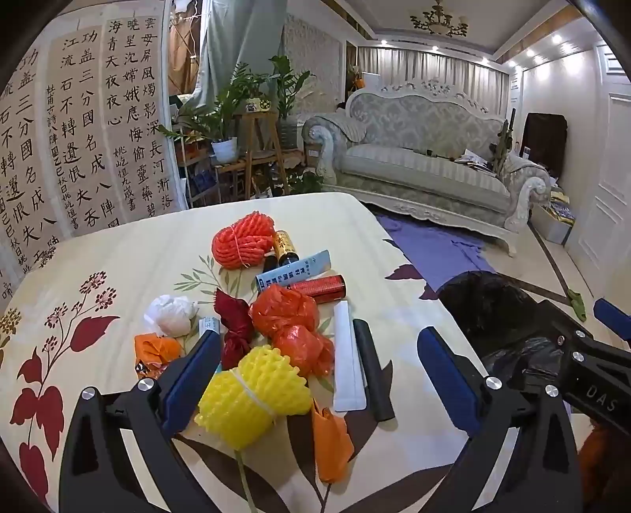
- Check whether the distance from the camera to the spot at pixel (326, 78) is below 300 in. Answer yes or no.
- yes
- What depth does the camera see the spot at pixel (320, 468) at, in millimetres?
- around 110 mm
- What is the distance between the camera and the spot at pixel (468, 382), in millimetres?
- around 63 mm
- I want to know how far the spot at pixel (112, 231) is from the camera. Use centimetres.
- around 36.2 cm
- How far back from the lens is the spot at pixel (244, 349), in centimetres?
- around 17.3 cm
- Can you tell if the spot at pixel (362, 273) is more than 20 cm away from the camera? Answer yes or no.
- yes
